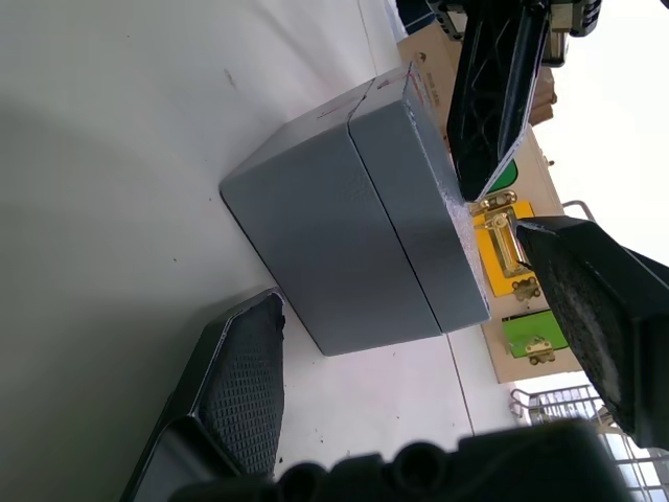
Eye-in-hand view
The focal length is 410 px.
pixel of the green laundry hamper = Not in the image
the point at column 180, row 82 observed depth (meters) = 0.108
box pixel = column 346, row 261
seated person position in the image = Not in the image
